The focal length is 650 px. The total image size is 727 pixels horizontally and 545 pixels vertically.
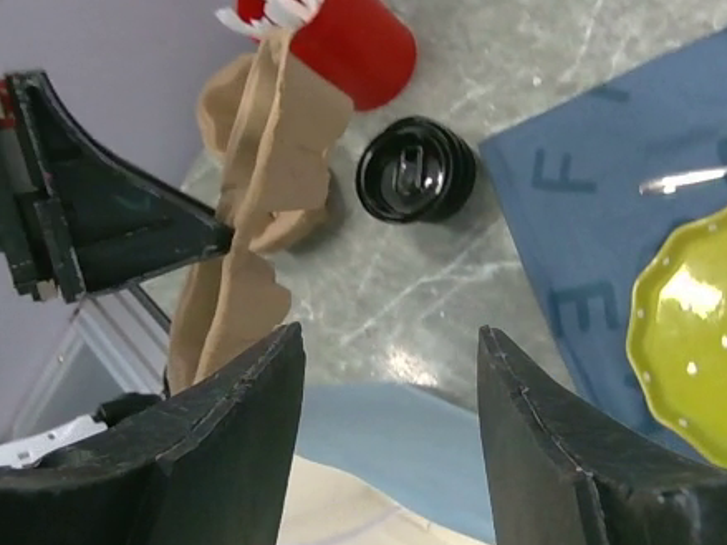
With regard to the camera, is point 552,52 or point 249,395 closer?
point 249,395

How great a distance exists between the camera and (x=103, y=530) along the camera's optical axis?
2.31 inches

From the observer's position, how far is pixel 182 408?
0.097 metres

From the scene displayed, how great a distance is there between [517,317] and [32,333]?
2.004ft

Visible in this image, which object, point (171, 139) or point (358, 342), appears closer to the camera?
point (358, 342)

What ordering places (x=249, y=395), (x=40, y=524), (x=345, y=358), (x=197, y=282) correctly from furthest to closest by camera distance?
(x=345, y=358) > (x=197, y=282) > (x=249, y=395) > (x=40, y=524)

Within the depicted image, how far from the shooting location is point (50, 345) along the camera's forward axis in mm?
866

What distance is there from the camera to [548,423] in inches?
3.45

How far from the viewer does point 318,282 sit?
67.6 cm

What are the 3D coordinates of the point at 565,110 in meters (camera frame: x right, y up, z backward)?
(0.178, 0.143, -0.560)

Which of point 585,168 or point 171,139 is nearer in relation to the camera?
point 585,168

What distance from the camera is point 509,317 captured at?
0.564 m

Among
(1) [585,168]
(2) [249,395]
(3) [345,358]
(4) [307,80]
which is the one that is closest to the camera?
(2) [249,395]

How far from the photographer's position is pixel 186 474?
0.079 m

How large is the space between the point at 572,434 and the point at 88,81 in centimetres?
72.1

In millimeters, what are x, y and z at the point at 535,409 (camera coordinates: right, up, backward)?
(25, -20, -93)

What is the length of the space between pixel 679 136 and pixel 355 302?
0.330 meters

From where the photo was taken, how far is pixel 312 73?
1.055 ft

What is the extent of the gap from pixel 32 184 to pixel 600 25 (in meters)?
0.486

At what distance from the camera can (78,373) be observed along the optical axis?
0.840 metres

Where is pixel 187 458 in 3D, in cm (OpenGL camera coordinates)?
(-2.1, -2.2, -7.9)

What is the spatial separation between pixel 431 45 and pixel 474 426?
14.91 inches

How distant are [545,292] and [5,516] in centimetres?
53.2
